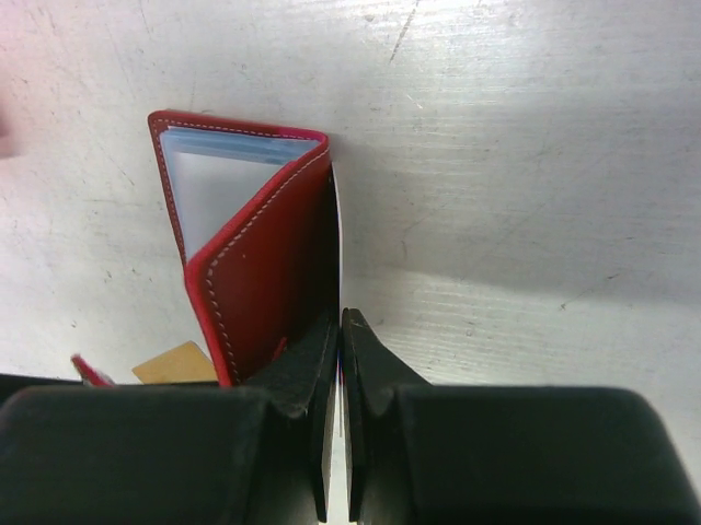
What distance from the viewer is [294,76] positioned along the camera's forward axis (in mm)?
141

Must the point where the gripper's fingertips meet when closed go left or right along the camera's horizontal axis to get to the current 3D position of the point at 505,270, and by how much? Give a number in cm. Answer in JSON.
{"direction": "right", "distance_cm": 5.7}

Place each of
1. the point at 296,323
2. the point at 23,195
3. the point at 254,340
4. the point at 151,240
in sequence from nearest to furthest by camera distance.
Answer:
the point at 254,340, the point at 296,323, the point at 151,240, the point at 23,195

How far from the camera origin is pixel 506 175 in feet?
0.430

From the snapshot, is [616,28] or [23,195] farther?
[23,195]

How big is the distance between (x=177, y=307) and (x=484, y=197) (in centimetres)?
17.6

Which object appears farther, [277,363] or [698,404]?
[698,404]

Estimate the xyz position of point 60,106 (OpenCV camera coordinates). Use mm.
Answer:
(-130, -70, 192)

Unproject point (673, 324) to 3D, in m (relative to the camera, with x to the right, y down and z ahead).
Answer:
(0.102, 0.020, 0.134)

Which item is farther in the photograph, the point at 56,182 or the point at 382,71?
the point at 56,182

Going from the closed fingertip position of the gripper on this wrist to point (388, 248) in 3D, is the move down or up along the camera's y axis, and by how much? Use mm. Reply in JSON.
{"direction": "up", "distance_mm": 23}

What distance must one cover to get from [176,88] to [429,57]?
9.7 centimetres

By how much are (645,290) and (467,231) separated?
5.7 cm

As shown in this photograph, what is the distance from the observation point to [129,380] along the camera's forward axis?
1.017 feet

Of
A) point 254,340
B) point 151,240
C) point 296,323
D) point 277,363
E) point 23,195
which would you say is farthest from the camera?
point 23,195

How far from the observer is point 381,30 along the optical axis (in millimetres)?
124

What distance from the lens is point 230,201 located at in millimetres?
174

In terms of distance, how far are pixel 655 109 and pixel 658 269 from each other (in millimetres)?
48

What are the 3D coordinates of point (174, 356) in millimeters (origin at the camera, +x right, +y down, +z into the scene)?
(-108, 59, 266)

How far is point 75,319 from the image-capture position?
295 millimetres

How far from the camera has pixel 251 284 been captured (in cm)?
11.1

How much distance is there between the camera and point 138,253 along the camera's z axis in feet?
0.741

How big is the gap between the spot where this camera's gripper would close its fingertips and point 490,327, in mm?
58

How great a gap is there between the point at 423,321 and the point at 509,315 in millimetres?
34

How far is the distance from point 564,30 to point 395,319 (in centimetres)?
11.5

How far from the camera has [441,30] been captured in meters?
0.118

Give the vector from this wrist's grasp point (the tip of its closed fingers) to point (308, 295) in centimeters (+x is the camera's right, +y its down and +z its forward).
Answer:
(-1.1, -0.7, 0.1)
